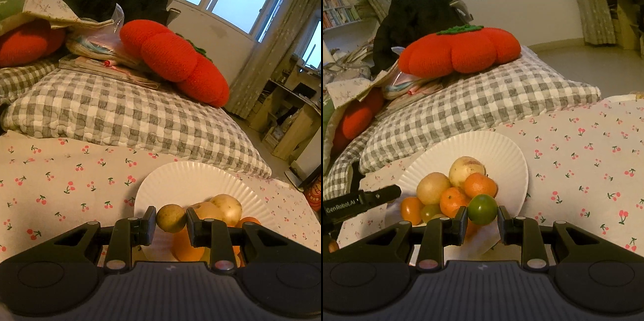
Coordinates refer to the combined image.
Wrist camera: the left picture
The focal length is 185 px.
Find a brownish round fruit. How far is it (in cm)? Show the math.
Location: (171, 217)
Edges: (171, 204), (171, 233)
Size in pixels = 233 - 204 = 29 px
Physical size: about 2.3 cm
Distance = focal length * physical size / size in pixels = 185 * 2.3 / 29 = 14.7 cm
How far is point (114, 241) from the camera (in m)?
0.077
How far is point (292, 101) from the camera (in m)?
1.706
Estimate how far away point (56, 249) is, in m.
0.062
